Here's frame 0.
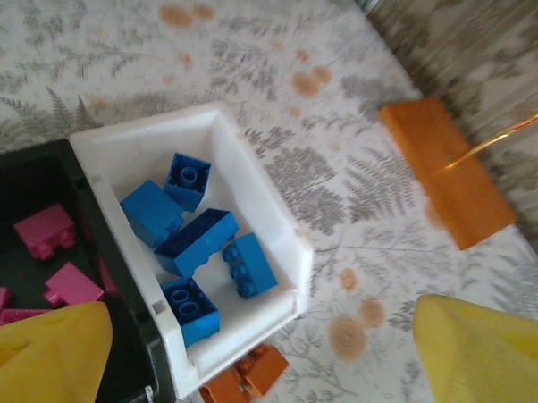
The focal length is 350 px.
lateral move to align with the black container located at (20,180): 15.1cm left
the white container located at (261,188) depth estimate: 26.6cm
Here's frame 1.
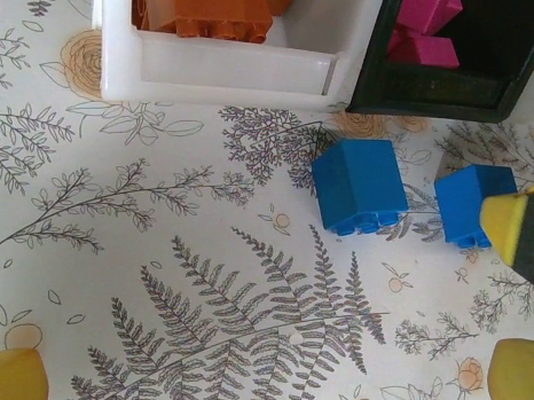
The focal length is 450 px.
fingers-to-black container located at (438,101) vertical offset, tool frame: 1.4cm up
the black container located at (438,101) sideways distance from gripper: 10.0cm right
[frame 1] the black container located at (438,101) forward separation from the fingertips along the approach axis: 18.3cm
